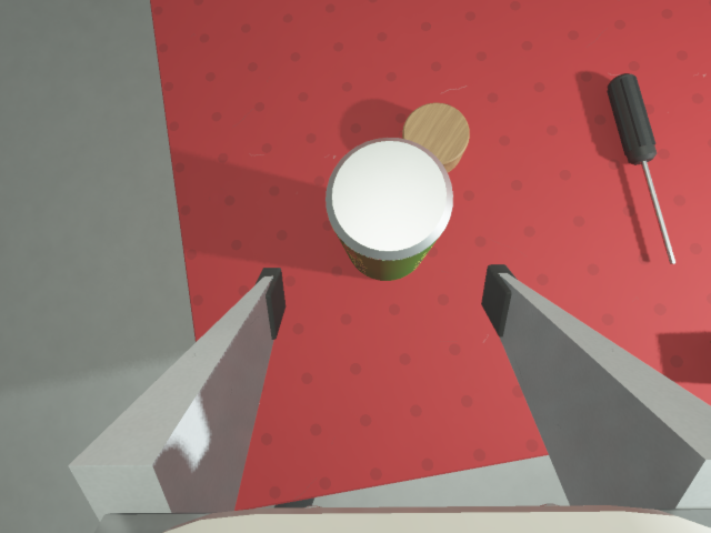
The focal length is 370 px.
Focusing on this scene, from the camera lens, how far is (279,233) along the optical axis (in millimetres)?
318

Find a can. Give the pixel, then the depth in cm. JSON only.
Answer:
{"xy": [389, 205], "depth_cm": 18.9}

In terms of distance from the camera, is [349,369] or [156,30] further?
[156,30]

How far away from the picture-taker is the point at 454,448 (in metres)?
0.286

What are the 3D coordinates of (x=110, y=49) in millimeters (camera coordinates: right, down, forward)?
(-893, -792, 1361)

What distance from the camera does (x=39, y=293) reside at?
1.255 meters

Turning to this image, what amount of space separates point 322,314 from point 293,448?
0.349 ft

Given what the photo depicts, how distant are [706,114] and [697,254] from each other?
118 mm

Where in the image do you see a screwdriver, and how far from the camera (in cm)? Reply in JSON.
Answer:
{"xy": [637, 137], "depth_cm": 28.9}

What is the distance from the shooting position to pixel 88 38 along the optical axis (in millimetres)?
1374

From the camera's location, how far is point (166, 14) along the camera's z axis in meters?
0.354

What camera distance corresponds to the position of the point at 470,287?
301 mm

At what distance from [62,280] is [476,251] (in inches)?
56.78

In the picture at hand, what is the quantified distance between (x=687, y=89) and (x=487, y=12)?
17.8cm

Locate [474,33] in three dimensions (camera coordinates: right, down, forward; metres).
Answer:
(0.106, -0.206, 0.330)

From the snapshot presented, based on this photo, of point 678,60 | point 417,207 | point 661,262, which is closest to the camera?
point 417,207

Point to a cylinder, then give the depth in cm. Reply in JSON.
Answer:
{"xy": [439, 132], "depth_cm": 29.2}

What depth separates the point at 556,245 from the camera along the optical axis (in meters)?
0.301

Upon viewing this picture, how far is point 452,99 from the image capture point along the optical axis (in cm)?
32.3

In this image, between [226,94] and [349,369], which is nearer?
[349,369]
